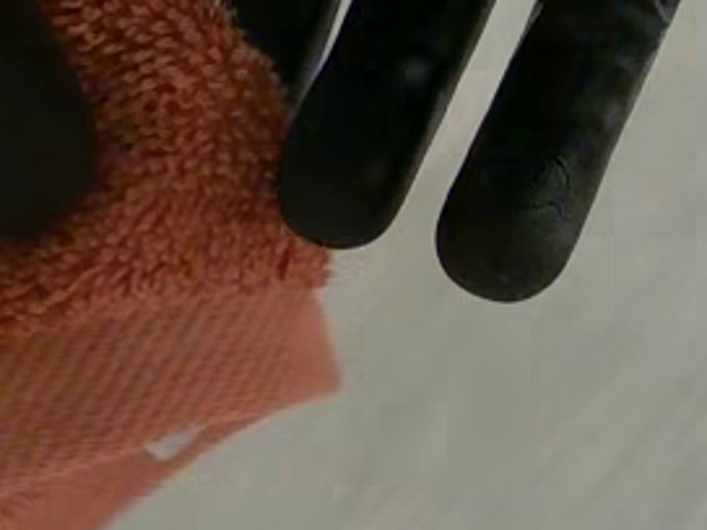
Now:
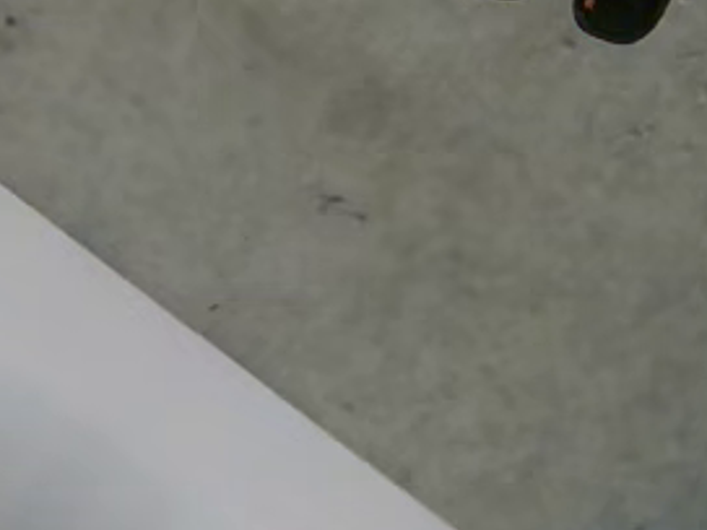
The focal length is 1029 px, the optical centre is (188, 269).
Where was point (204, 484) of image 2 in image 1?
out of view
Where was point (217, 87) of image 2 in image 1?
out of view
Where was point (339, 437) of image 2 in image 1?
out of view
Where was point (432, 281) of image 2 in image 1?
out of view
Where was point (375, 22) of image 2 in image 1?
out of view
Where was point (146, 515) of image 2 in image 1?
out of view
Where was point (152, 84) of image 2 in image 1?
out of view
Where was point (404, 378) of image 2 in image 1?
out of view
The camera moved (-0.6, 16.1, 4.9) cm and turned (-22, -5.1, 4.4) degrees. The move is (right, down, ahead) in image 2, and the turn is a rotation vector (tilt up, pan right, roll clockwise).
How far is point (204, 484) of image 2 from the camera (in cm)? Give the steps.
Same point in image 1: out of view, so can't triangulate
Depth by eye ≈ 43.5 cm
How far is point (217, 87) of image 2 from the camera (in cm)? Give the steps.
Same point in image 1: out of view, so can't triangulate
Depth by eye ≈ 55.0 cm
